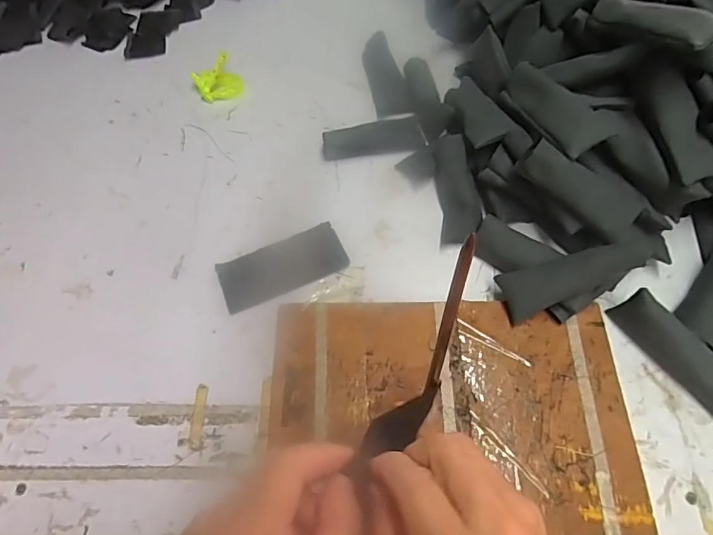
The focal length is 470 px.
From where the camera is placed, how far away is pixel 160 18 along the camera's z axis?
0.620 metres

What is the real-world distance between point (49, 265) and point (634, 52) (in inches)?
21.38

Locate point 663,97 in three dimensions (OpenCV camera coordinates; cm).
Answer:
(24.3, -13.4, 37.2)

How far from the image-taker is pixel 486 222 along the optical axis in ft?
1.389

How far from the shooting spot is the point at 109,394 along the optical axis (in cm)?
38.5

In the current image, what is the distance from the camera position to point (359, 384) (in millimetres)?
373

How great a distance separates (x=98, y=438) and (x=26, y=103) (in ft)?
1.362

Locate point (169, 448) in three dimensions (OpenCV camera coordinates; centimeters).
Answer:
(-14.5, 13.9, 36.3)

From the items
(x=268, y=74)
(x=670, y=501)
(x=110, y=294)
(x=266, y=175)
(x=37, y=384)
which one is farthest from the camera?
(x=268, y=74)

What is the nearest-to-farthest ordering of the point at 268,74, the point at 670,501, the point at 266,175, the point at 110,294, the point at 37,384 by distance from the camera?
the point at 670,501
the point at 37,384
the point at 110,294
the point at 266,175
the point at 268,74

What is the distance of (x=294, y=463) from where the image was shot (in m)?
0.191

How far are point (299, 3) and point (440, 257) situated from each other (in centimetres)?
43.0

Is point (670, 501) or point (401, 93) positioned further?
point (401, 93)

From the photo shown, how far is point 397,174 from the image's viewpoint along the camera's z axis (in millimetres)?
488

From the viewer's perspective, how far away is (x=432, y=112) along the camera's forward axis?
0.510 meters

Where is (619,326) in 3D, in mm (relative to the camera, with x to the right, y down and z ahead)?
(223, 50, 399)

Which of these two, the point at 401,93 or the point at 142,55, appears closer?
the point at 401,93

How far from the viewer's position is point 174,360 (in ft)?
1.299

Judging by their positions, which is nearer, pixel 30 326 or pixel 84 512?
pixel 84 512

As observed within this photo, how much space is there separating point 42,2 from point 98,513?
2.070ft

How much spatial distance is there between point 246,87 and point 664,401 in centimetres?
52.3

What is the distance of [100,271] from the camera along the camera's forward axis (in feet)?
1.449

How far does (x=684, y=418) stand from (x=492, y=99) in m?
0.318
